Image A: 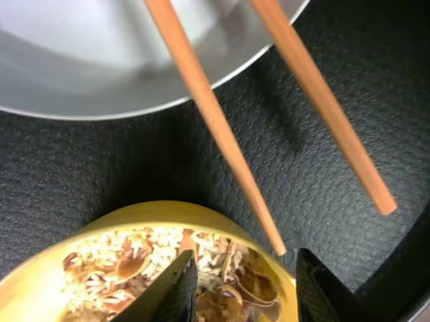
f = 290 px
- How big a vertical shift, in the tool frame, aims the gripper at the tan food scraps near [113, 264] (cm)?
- 1.9 centimeters down
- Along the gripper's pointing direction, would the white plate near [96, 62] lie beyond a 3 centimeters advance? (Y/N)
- Y
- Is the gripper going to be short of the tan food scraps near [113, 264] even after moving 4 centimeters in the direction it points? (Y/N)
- N
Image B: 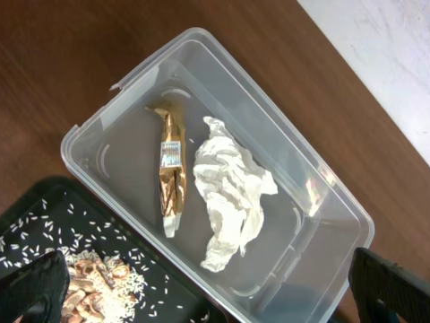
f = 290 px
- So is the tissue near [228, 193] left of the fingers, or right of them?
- right
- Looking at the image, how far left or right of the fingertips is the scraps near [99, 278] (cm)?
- 12.6 centimeters to the left
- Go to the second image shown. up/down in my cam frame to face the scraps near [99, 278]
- down
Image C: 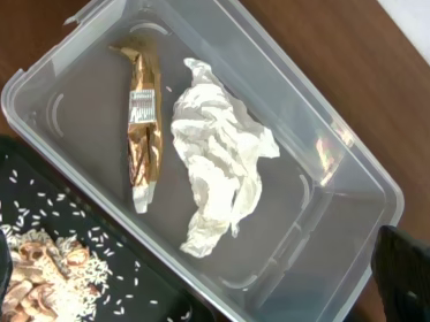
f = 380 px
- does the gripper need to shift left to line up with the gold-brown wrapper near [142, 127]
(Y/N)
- Y
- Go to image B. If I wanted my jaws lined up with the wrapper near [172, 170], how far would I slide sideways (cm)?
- 4.6 centimeters to the left
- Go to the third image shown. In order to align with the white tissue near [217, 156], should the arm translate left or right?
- right
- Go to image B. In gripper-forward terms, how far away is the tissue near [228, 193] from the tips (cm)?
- approx. 23.1 centimeters
